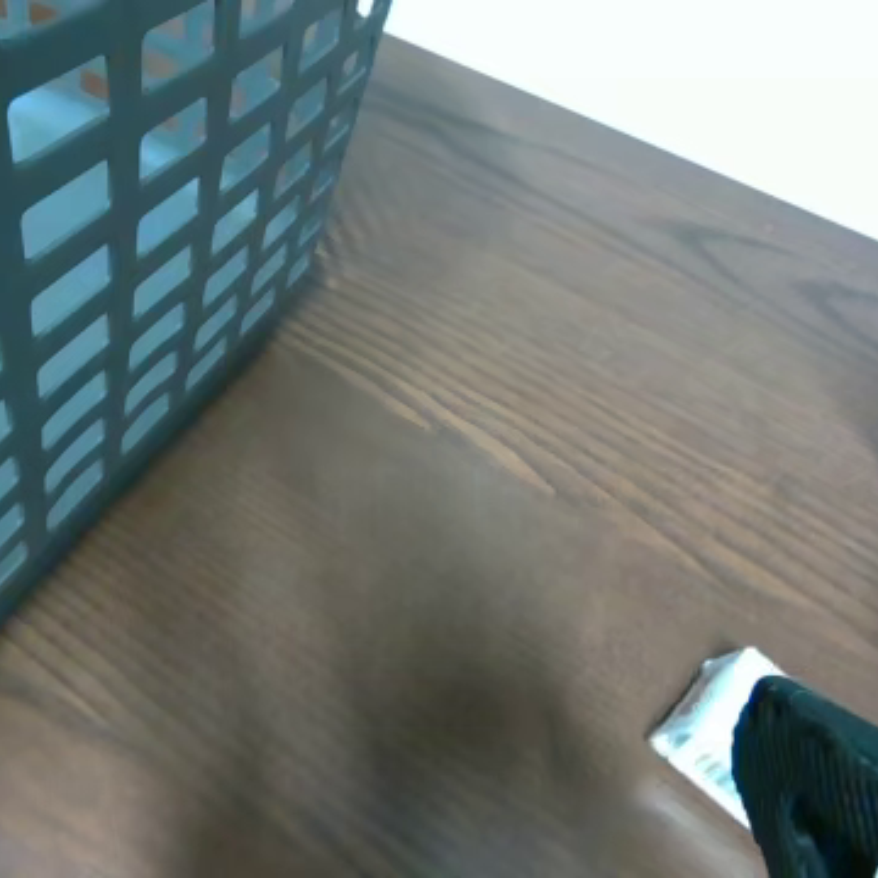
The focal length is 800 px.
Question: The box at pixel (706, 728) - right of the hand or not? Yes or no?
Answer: yes

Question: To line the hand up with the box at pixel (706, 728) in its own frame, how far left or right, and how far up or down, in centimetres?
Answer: right by 13.1 centimetres, down by 15.0 centimetres

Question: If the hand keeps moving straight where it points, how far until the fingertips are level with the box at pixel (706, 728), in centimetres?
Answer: 14.3 centimetres

